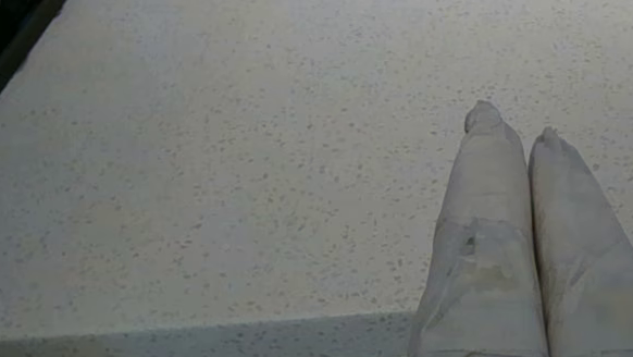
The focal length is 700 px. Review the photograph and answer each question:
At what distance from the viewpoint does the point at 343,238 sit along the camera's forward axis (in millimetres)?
354

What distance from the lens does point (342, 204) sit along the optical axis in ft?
1.222

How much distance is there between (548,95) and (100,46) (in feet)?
1.073

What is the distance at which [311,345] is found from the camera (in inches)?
13.05

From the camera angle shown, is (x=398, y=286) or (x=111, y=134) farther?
(x=111, y=134)

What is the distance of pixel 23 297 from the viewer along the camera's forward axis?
1.236ft

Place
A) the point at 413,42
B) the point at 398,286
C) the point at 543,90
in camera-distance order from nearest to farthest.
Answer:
the point at 398,286
the point at 543,90
the point at 413,42

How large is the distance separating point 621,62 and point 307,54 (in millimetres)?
207

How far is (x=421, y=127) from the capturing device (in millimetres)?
405

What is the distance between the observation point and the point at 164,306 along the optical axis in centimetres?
35.0

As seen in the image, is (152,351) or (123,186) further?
(123,186)

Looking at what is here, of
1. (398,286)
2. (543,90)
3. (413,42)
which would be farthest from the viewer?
(413,42)

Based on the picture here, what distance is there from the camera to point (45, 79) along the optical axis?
53.0 centimetres

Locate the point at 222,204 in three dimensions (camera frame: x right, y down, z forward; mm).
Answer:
(-48, 14, 394)

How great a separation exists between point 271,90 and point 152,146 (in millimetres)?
79

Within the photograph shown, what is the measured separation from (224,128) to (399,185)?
0.125 m

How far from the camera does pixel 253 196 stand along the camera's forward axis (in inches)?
15.46

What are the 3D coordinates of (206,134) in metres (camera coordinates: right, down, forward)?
(-0.063, -0.026, 0.445)

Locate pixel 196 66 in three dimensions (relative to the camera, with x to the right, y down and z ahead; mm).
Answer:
(-78, -75, 505)

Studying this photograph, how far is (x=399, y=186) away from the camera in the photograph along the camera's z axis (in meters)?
0.373

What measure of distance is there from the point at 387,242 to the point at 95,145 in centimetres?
20.8

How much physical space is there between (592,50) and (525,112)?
7.6cm
